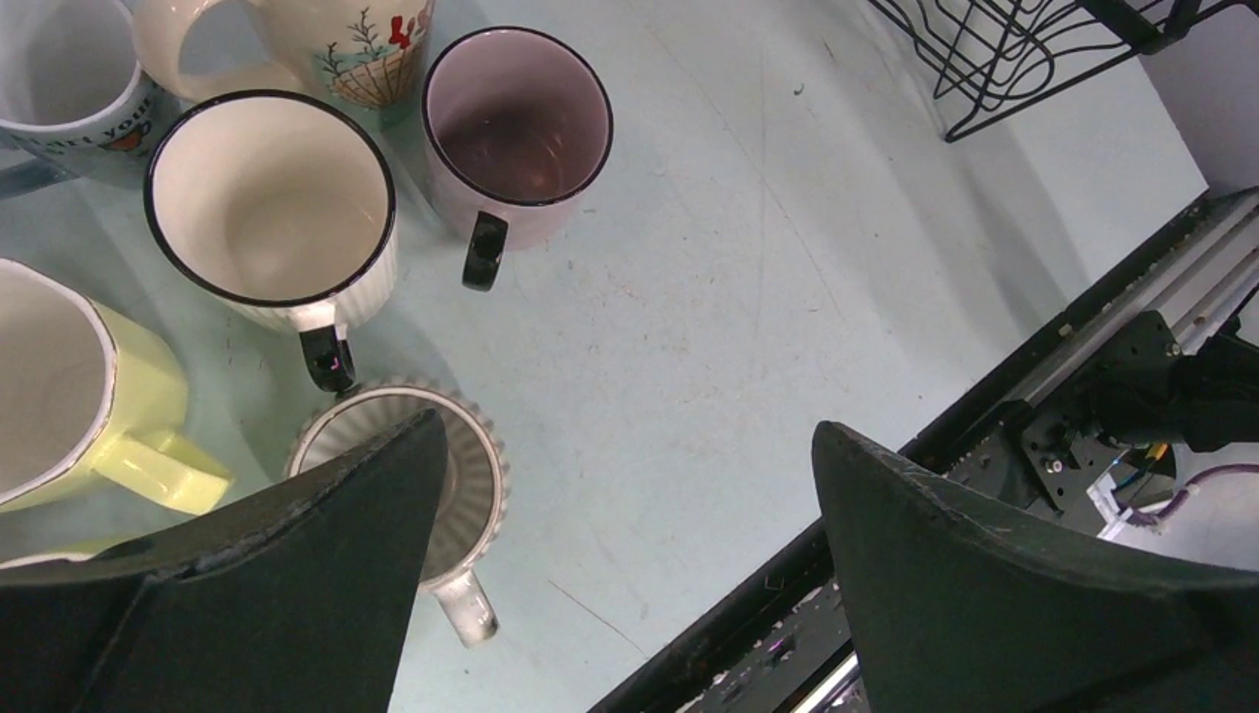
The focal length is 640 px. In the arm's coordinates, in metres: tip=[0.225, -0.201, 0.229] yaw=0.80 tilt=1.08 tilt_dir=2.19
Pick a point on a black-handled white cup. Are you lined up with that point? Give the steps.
Black-handled white cup: pixel (269, 184)
Where the gripper would land if it went straight down: (507, 455)
Error right in the picture ≈ -0.121 m
Error up in the picture ≈ 0.128 m
Picture right, in the arm's axes = (cos(yaw), sin(yaw)) = (cos(0.80), sin(0.80)) = (0.697, 0.717)
Picture up, in the arm's axes = (-sin(yaw), cos(yaw)) = (-0.717, 0.697)
Move = error right · picture right + error up · picture up = -0.121 · (0.697, 0.717) + 0.128 · (-0.717, 0.697) = (-0.176, 0.002) m
Goal = tip + move = (0.225, -0.201) + (-0.176, 0.002) = (0.049, -0.199) m
Length of the move = √((-0.176)² + 0.002²) = 0.176 m
Lined up (within 0.02 m)? 0.176 ≥ 0.02, so no
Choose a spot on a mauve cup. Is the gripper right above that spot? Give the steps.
Mauve cup: pixel (517, 107)
Where the gripper would land if it went straight down: (507, 455)
Error right in the picture ≈ -0.004 m
Error up in the picture ≈ 0.189 m
Picture right, in the arm's axes = (cos(yaw), sin(yaw)) = (cos(0.80), sin(0.80)) = (0.697, 0.717)
Picture up, in the arm's axes = (-sin(yaw), cos(yaw)) = (-0.717, 0.697)
Move = error right · picture right + error up · picture up = -0.004 · (0.697, 0.717) + 0.189 · (-0.717, 0.697) = (-0.138, 0.129) m
Goal = tip + move = (0.225, -0.201) + (-0.138, 0.129) = (0.087, -0.072) m
Length of the move = √((-0.138)² + 0.129²) = 0.189 m
Lined up (within 0.02 m)? 0.189 ≥ 0.02, so no
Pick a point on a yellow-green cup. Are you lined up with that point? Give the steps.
Yellow-green cup: pixel (58, 422)
Where the gripper would land if it went straight down: (507, 455)
Error right in the picture ≈ -0.201 m
Error up in the picture ≈ 0.014 m
Picture right, in the arm's axes = (cos(yaw), sin(yaw)) = (cos(0.80), sin(0.80)) = (0.697, 0.717)
Picture up, in the arm's axes = (-sin(yaw), cos(yaw)) = (-0.717, 0.697)
Move = error right · picture right + error up · picture up = -0.201 · (0.697, 0.717) + 0.014 · (-0.717, 0.697) = (-0.150, -0.134) m
Goal = tip + move = (0.225, -0.201) + (-0.150, -0.134) = (0.075, -0.335) m
Length of the move = √((-0.150)² + (-0.134)²) = 0.201 m
Lined up (within 0.02 m)? 0.201 ≥ 0.02, so no
